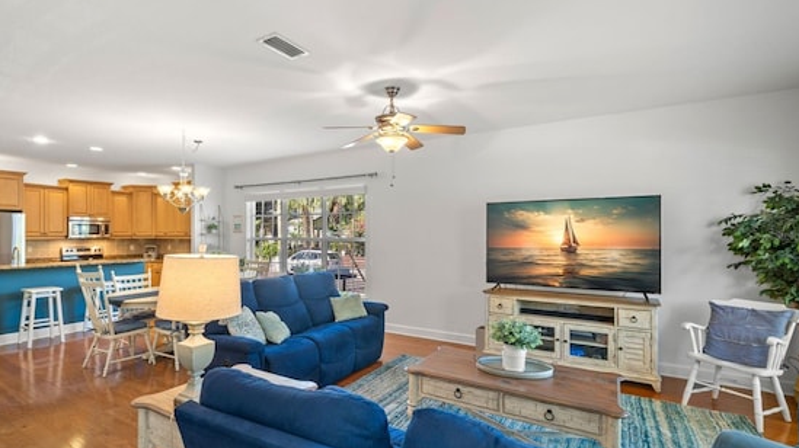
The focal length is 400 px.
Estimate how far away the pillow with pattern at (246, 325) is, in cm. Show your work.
Opposite edges: (242, 307), (266, 343)
Physical span ≈ 34.8 cm
Apparent span = √((266 - 242)² + (343 - 307)²) = 43 px
Depth = focal length · physical span / apparent span = 400 · 34.8 / 43 = 323.7 cm
